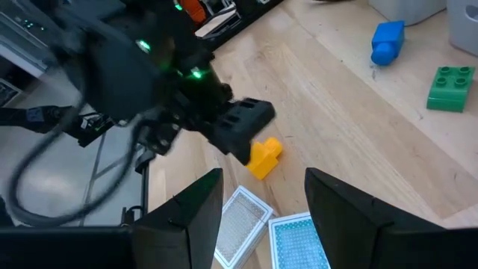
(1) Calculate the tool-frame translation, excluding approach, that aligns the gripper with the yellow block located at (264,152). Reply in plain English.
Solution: The sideways and vertical offset from the gripper's axis to the yellow block located at (264,152) is 2cm to the right and 8cm down.
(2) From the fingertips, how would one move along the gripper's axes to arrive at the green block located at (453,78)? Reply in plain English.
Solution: Estimate: 23cm to the right, 2cm up and 17cm forward.
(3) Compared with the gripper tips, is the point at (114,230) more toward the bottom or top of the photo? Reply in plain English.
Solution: The point at (114,230) is nearer the bottom of the photo than the gripper tips.
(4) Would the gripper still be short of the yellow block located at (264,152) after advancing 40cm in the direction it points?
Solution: No.
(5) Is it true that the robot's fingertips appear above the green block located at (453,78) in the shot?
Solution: No.
